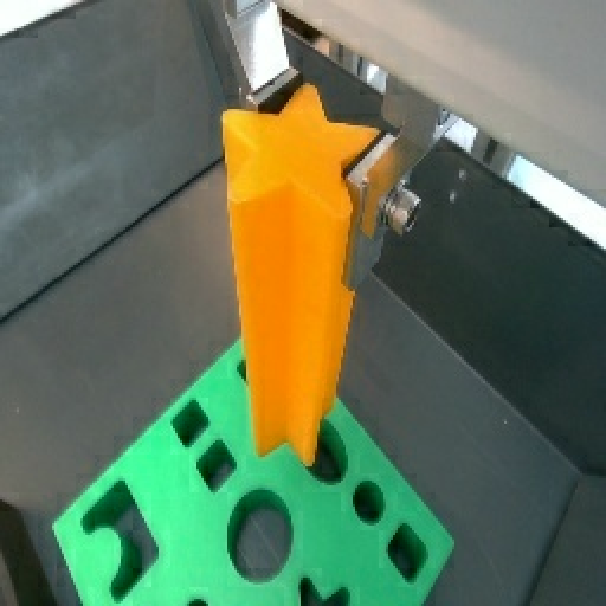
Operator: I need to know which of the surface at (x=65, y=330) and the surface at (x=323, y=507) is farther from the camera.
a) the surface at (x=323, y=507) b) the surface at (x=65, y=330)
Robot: b)
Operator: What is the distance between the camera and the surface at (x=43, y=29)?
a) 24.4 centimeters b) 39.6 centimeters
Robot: b)
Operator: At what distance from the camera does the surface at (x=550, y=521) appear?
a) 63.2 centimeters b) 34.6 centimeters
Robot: b)
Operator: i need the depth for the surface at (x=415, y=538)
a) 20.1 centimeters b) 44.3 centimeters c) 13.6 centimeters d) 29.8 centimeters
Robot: d)
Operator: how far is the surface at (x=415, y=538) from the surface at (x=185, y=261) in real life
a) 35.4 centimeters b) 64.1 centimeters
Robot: a)
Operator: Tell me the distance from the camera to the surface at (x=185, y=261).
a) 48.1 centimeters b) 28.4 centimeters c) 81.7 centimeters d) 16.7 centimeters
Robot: a)
